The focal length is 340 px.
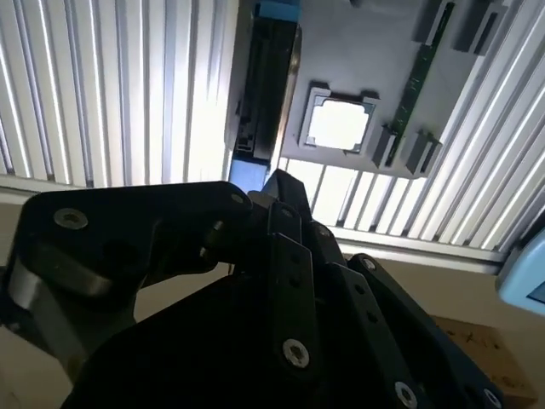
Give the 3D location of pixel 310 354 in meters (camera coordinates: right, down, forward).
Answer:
(0.007, 0.029, 0.065)

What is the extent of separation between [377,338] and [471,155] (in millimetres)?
331

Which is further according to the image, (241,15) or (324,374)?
(241,15)

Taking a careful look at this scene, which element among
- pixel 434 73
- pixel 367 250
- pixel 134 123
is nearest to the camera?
pixel 434 73

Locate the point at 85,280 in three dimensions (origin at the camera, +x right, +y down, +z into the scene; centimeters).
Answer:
(-3.6, 1.5, 6.4)

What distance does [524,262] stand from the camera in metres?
0.38

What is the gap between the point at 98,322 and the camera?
0.07 m

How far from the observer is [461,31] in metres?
0.27

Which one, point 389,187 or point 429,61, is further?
point 389,187

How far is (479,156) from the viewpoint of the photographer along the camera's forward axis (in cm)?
34.2

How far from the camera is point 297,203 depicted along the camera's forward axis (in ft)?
0.45

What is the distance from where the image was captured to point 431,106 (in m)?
0.31

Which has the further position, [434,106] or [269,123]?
[434,106]

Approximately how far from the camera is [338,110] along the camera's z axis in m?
0.29

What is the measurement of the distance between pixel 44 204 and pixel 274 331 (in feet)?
0.19

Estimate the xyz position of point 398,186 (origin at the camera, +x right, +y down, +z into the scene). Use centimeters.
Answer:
(13.6, -1.9, 35.9)

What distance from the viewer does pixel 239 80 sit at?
0.30m

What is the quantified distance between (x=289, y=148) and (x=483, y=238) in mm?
263

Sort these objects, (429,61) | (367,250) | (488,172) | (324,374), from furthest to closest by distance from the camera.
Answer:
(367,250) > (488,172) > (429,61) > (324,374)

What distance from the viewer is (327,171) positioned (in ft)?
1.15

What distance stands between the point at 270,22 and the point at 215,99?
0.577ft

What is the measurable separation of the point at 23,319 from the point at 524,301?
498 millimetres

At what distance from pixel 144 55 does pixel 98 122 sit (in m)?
0.08
